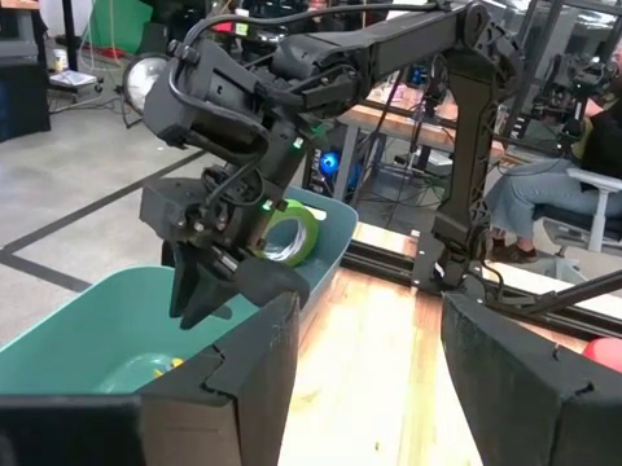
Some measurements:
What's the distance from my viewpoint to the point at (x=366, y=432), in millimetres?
about 457 millimetres

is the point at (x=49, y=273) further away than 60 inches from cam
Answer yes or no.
yes

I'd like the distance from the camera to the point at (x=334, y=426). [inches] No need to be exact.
about 18 inches

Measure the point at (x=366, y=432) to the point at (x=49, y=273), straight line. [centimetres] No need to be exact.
about 181 centimetres

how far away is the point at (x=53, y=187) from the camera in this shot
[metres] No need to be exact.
about 2.49 metres

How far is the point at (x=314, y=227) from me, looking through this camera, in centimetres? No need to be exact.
about 68 centimetres

